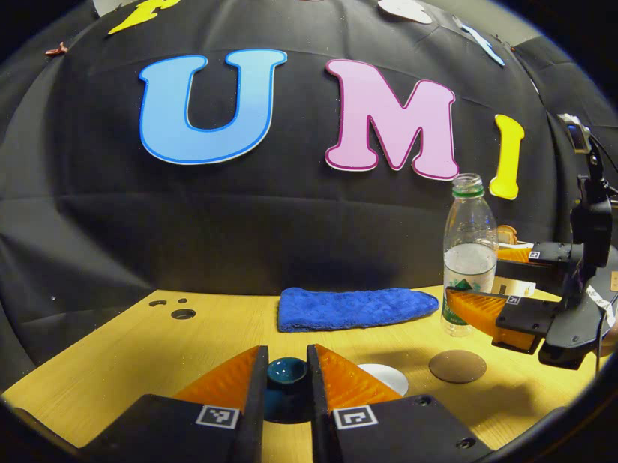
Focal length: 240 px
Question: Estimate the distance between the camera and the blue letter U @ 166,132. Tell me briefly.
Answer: About 15.1 inches.

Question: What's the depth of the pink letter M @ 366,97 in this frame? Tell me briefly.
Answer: It's 15.4 inches away.

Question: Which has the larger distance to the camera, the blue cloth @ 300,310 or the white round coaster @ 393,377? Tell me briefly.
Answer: It's the blue cloth.

